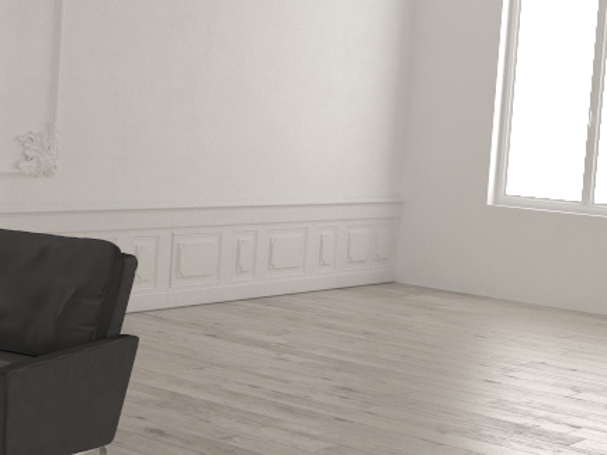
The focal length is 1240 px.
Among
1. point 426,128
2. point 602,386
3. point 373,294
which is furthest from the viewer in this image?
point 426,128

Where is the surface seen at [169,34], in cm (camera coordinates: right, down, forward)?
(-99, -143, 910)

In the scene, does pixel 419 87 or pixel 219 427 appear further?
pixel 419 87

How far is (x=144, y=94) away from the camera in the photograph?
8.94m

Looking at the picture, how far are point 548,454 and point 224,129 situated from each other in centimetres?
450

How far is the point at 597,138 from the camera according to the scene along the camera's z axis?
11.0 meters

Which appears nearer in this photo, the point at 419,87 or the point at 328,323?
the point at 328,323

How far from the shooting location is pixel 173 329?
8.53 metres

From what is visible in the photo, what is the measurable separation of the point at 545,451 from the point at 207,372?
6.70 feet

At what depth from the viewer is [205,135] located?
376 inches

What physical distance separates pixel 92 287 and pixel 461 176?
7144 millimetres

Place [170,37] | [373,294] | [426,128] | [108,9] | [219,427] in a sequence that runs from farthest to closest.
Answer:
[426,128], [373,294], [170,37], [108,9], [219,427]

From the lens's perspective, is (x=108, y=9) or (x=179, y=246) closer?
(x=108, y=9)

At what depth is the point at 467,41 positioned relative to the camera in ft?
37.8

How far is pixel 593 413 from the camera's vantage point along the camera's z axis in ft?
22.9

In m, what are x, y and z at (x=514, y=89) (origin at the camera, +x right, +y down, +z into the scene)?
(1.88, -1.25, 11.45)

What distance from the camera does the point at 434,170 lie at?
11770mm

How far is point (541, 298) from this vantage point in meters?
11.2

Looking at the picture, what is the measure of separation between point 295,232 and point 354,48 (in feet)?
5.78

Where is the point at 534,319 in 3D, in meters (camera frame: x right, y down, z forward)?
(1.84, 0.74, 10.30)

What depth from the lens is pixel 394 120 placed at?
38.5 ft

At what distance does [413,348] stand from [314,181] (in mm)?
2669

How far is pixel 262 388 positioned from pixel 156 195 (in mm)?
2671
